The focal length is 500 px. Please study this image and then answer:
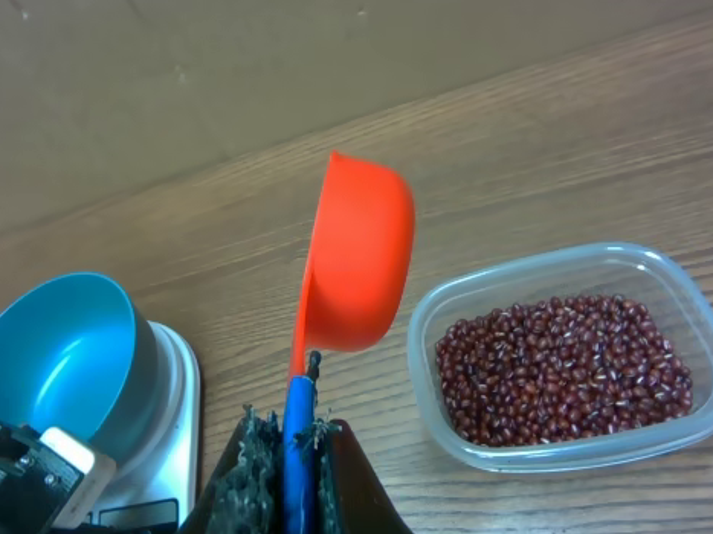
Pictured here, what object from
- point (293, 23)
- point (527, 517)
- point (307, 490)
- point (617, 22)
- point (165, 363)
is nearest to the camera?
point (307, 490)

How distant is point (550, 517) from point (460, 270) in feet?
0.60

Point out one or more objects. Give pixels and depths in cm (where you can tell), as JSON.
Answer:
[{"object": "beans", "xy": [558, 365], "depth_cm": 30.3}, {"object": "red scoop", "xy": [356, 252]}]

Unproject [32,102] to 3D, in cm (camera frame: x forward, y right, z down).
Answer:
(48.7, -34.0, -17.3)

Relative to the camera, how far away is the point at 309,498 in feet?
0.23

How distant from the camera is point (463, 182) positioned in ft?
1.51

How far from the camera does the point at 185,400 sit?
38.3 centimetres

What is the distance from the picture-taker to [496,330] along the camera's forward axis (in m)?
0.33

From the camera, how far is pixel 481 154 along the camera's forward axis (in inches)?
18.63

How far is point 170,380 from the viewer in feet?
1.24

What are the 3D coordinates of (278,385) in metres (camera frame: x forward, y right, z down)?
(0.397, -0.063, 0.095)

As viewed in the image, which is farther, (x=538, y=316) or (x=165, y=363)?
(x=165, y=363)

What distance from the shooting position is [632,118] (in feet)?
1.47

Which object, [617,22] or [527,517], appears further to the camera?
[617,22]

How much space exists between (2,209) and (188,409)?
0.43m

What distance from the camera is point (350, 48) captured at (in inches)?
19.12

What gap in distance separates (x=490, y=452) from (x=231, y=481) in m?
0.22

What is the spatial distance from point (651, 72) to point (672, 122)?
0.221 ft
